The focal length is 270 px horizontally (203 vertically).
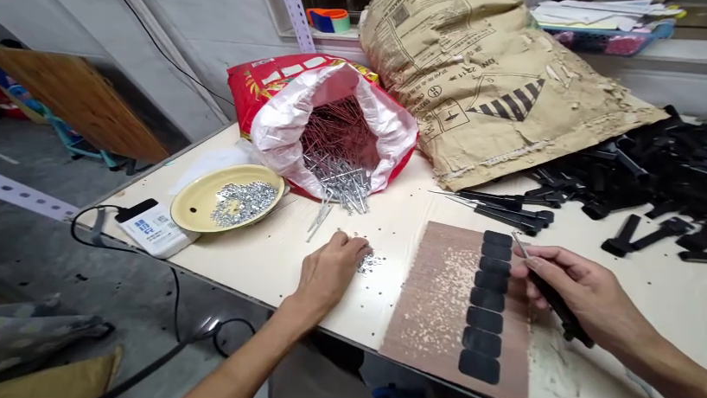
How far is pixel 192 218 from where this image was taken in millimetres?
484

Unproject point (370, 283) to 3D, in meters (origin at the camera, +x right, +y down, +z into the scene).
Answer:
(0.025, 0.149, 0.402)

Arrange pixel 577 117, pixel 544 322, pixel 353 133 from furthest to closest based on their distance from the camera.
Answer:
1. pixel 353 133
2. pixel 577 117
3. pixel 544 322

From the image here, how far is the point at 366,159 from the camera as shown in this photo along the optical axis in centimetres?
55.7

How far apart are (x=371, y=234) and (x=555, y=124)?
0.387m

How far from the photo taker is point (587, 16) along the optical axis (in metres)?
0.459

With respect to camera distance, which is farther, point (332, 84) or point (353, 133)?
point (353, 133)

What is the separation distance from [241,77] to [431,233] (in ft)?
2.086

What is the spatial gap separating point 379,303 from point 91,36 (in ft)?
4.474

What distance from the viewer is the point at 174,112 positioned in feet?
3.990

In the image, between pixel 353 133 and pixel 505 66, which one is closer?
pixel 505 66

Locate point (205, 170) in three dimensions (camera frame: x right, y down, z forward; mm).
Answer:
(-303, -81, 589)

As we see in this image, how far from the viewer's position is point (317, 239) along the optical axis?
45.5 centimetres

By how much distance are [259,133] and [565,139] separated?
487 millimetres

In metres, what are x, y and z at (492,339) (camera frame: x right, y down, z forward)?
(0.154, 0.203, 0.324)

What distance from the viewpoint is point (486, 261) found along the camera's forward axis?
0.381 m

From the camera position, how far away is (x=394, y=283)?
1.304 ft

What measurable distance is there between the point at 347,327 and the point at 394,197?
0.255 m

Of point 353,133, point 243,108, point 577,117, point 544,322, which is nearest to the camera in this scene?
point 544,322

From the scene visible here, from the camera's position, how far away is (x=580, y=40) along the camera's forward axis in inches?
18.85

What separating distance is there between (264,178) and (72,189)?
1.604 m

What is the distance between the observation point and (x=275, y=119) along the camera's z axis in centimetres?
38.2
